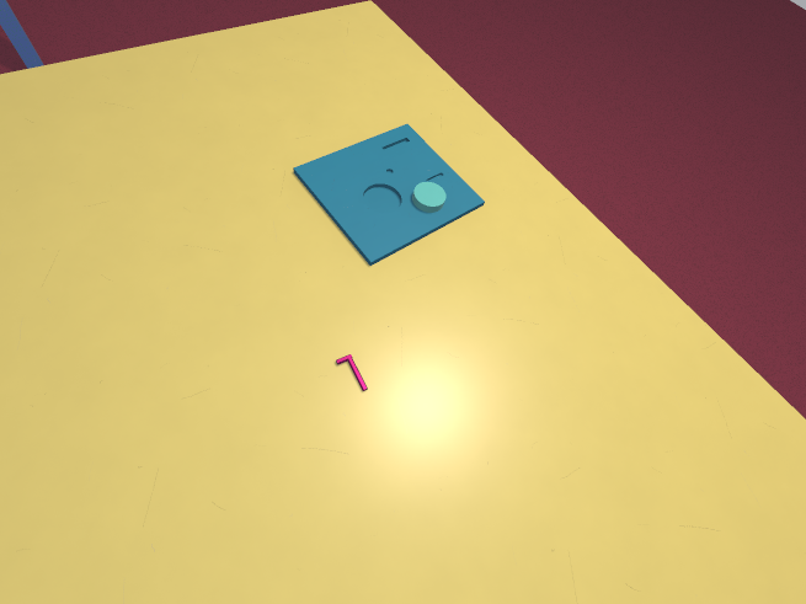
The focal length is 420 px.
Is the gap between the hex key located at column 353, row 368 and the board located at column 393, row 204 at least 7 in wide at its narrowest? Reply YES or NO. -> NO.
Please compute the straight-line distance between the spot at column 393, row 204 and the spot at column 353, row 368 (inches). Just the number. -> 10
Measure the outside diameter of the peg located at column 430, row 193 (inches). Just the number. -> 2
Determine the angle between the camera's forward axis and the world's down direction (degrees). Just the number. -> 31
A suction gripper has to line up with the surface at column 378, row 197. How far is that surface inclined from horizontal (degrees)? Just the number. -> 0
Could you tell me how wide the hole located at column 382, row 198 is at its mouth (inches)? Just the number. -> 2
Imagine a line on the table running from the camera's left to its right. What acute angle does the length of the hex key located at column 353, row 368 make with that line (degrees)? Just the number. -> 61
